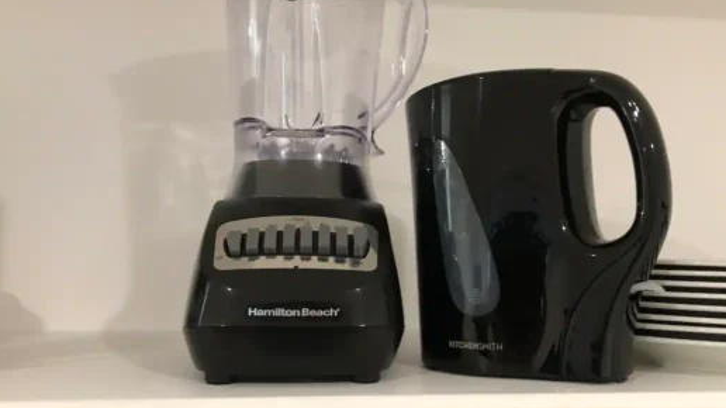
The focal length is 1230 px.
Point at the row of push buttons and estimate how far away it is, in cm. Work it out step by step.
Position in the image: (298, 242)
Opposite edges: (224, 242), (369, 241)
Apparent span = √((369 − 224)² + (242 − 241)²) = 145 px
Physical span ≈ 10.7 cm
Depth = focal length × physical span ÷ apparent span = 1230 × 10.7 ÷ 145 = 90.8 cm
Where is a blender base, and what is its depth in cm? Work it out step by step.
Position in the image: (294, 293)
Opposite edges: (190, 307), (396, 279)
Apparent span = √((396 − 190)² + (307 − 279)²) = 208 px
Physical span ≈ 15.1 cm
Depth = focal length × physical span ÷ apparent span = 1230 × 15.1 ÷ 208 = 89.3 cm
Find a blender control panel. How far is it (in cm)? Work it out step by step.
Position in the image: (296, 244)
Opposite edges: (215, 244), (377, 245)
Apparent span = √((377 − 215)² + (245 − 244)²) = 162 px
Physical span ≈ 12.0 cm
Depth = focal length × physical span ÷ apparent span = 1230 × 12.0 ÷ 162 = 91.1 cm
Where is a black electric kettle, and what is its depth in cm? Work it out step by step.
Position in the image: (528, 224)
Opposite edges: (522, 72), (533, 376)
Apparent span = √((533 − 522)² + (376 − 72)²) = 304 px
Physical span ≈ 23.7 cm
Depth = focal length × physical span ÷ apparent span = 1230 × 23.7 ÷ 304 = 95.9 cm
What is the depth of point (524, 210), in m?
0.963
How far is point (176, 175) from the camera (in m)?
1.243
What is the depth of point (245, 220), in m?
0.928
